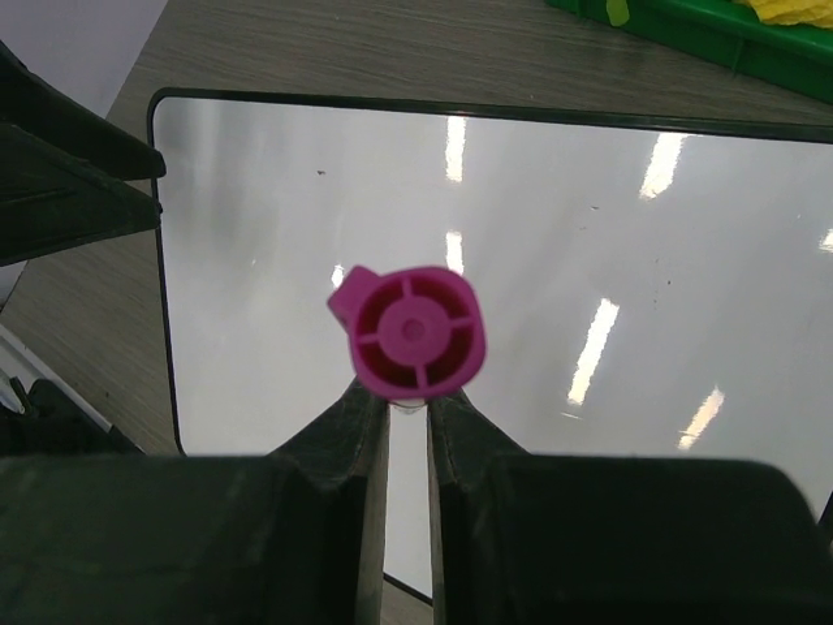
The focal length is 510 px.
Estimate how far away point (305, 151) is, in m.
0.281
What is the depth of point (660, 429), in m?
0.222
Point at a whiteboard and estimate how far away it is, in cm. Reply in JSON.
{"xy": [648, 267], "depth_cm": 20.8}
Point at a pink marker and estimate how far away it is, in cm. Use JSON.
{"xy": [411, 322], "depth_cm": 7.4}
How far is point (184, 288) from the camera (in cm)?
36.9
